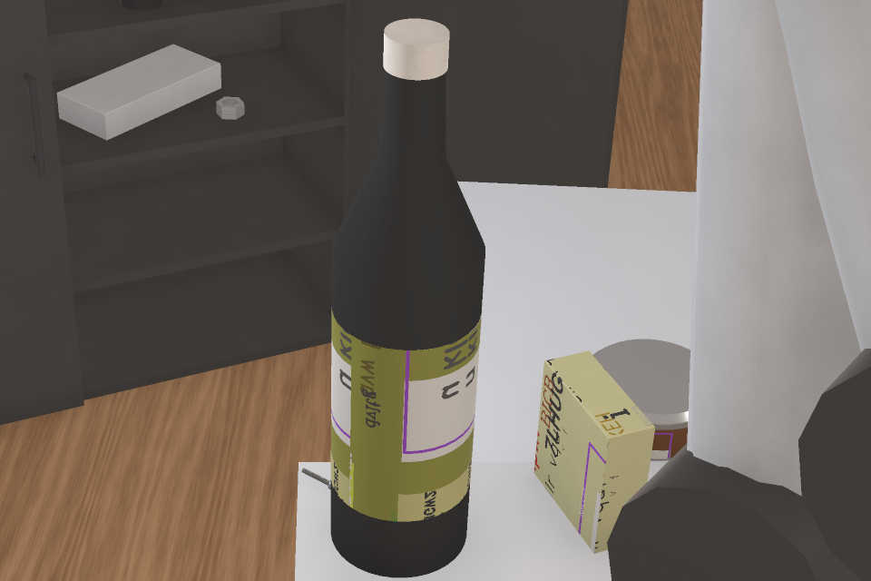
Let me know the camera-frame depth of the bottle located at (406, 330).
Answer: 779 mm.
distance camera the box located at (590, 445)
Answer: 866 mm.
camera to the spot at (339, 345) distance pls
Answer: 807 mm.
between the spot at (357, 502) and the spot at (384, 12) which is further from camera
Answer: The spot at (384, 12).
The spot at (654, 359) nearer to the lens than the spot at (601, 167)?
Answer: Yes.
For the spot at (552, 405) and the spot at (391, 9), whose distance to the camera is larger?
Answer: The spot at (391, 9).
